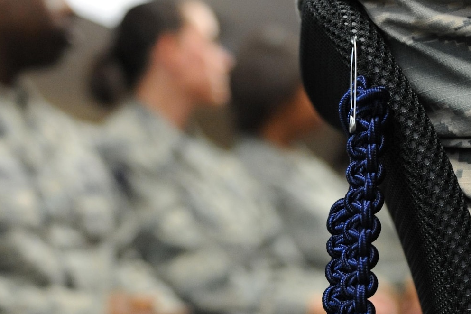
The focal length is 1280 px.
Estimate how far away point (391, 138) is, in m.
0.615
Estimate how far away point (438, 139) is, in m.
0.606
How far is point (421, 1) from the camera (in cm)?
60.7
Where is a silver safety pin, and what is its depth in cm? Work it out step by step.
Position in the image: (353, 84)
Opposite edges: (351, 133), (354, 33)
Size in the image = √((354 − 351)² + (133 − 33)²) = 100 px
Real size ≈ 4.8 cm
Distance = focal length × real size ÷ size in the image = 1280 × 4.8 ÷ 100 = 61.4 cm
